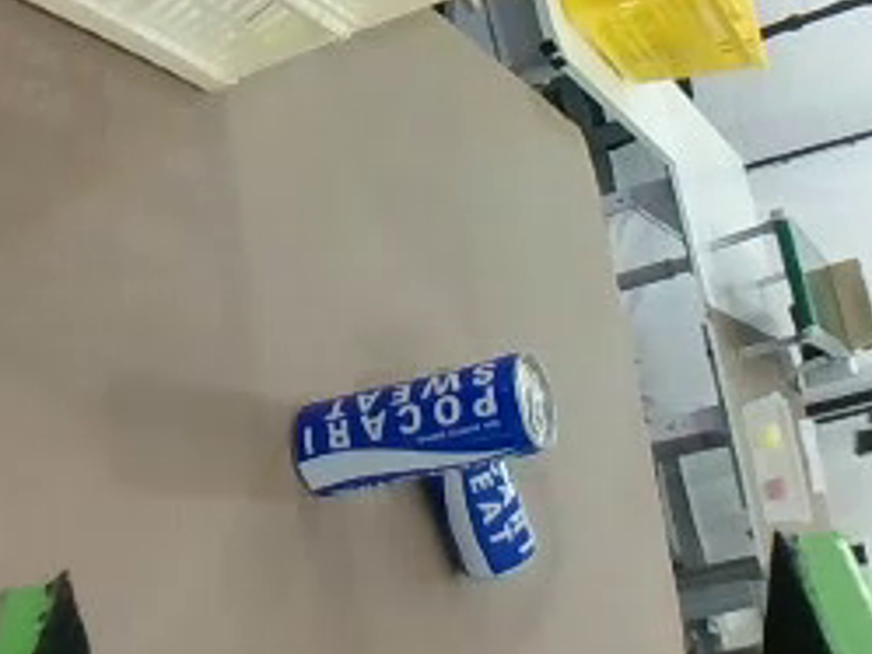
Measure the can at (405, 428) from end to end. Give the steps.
True size ≈ 13.7 cm
Endpoints: (294, 452), (547, 398)
Apparent size = √((547 - 294)² + (452 - 398)²) = 259 px
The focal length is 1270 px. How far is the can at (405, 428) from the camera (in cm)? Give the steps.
Depth = focal length × true size / apparent size = 1270 × 13.7 / 259 = 67.2 cm
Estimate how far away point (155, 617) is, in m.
0.526
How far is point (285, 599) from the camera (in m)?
0.619
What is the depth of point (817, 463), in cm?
332.2
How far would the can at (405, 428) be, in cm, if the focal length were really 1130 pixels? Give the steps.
Depth = focal length × true size / apparent size = 1130 × 13.7 / 259 = 59.8 cm
